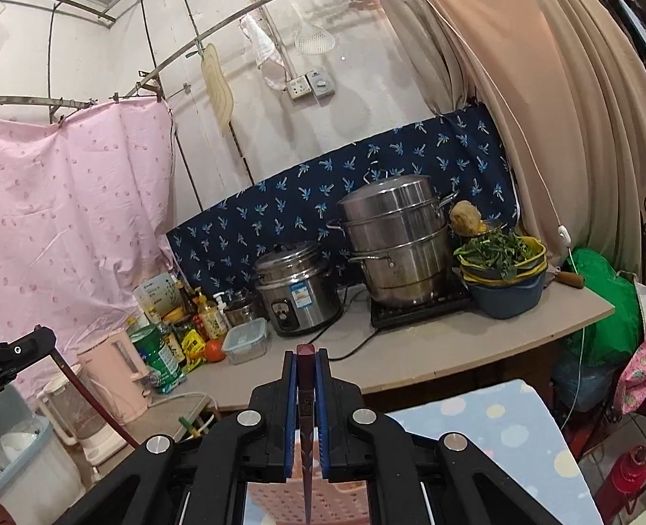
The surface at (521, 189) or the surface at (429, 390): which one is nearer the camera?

The surface at (429, 390) is the nearer one.

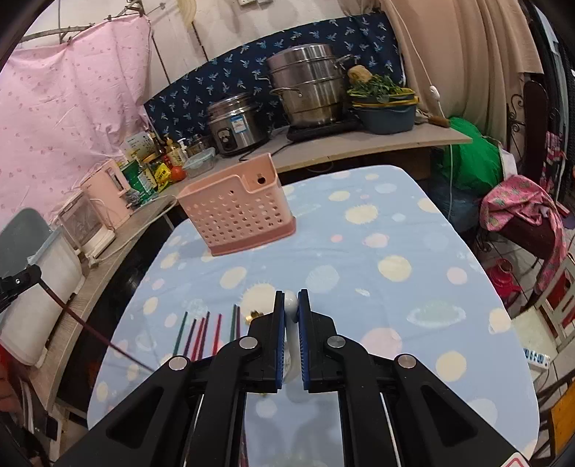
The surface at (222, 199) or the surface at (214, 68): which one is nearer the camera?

The surface at (222, 199) is the nearer one.

